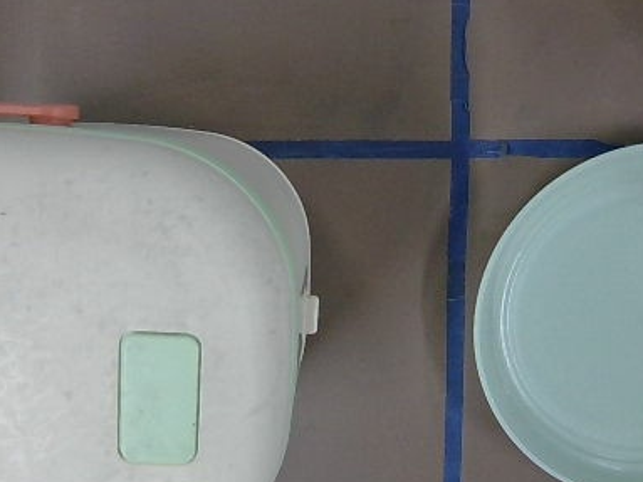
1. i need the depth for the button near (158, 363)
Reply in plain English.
25.3 cm, roughly.
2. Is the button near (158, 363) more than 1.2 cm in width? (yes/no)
yes
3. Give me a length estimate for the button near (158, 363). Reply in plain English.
around 4.5 cm
